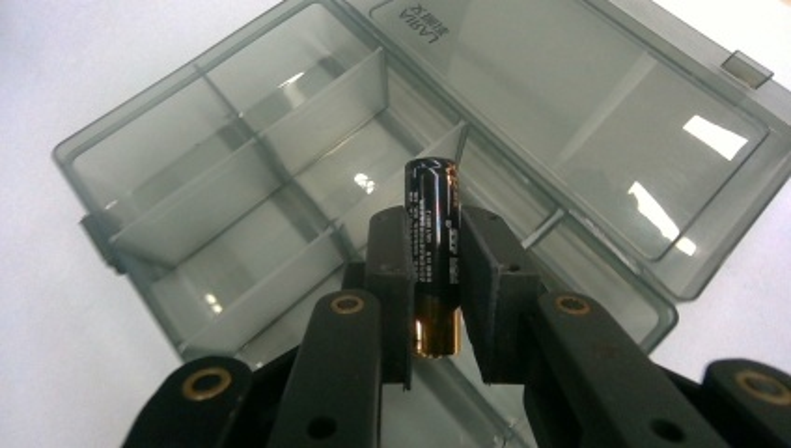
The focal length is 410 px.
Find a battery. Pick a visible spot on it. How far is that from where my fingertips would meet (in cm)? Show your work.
Where the fingertips would meet: pixel (426, 247), depth: about 11.2 cm
Battery: pixel (430, 172), depth: about 10.0 cm
Forward = object depth - fingertip depth = 10.0 - 11.2 = -1.2 cm
Right of the fingertips: about 0.0 cm
Down from the fingertips: about -1.9 cm
Straight-line distance = sqrt(forward^2 + right^2 + down^2) = sqrt((-1.2)^2 + 0.0^2 + (-1.9)^2) = 2.2 cm
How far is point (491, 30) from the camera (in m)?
0.214
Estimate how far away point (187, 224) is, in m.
0.163
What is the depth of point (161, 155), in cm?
18.9
